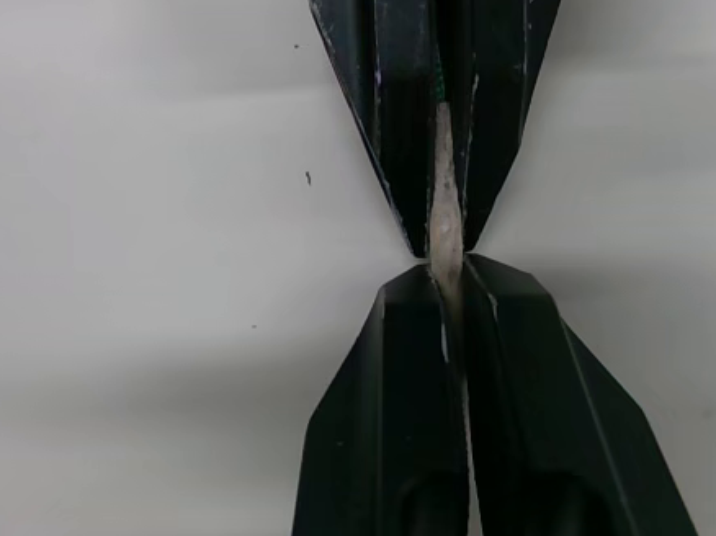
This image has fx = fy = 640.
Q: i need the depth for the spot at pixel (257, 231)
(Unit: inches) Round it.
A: 4 inches
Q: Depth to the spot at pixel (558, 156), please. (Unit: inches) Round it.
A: 4 inches
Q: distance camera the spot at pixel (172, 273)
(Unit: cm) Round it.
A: 11 centimeters
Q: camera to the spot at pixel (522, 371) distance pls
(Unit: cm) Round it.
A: 7 centimeters
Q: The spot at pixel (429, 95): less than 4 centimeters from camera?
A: no
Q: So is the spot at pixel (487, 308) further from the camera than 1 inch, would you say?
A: yes
